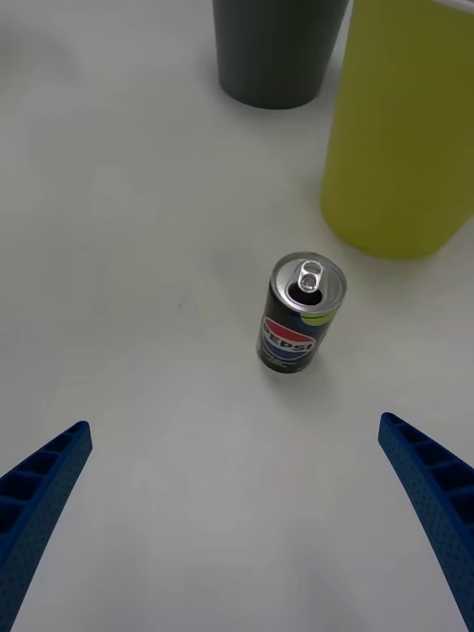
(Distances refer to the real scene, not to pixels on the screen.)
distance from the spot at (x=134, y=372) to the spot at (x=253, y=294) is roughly 13.4 cm
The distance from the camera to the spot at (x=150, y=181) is 45.0 cm.
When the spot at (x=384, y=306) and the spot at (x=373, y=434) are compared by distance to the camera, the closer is the spot at (x=373, y=434).
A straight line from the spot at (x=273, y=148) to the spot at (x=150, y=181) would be 16.7 cm long.
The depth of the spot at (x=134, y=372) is 32.2 cm.
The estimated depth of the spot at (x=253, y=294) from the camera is 37.8 cm.
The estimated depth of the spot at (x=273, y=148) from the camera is 50.0 cm.
